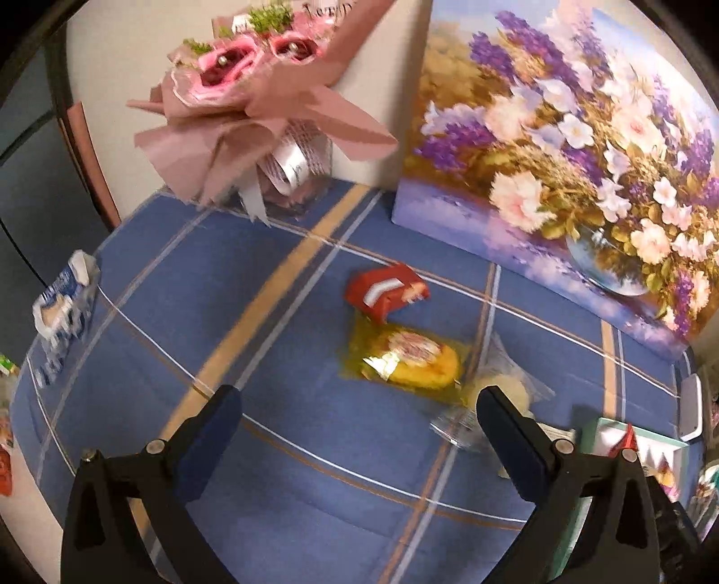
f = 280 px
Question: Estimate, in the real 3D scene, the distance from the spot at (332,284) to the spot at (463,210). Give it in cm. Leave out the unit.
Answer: 18.8

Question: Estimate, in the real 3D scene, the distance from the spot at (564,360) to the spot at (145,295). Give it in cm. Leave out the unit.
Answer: 53.9

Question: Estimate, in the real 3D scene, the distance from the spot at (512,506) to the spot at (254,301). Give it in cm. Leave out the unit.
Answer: 34.1

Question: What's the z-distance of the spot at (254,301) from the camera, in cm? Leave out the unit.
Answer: 29.1

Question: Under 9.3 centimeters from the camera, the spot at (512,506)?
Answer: no

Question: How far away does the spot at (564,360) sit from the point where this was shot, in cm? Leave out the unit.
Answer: 25.9

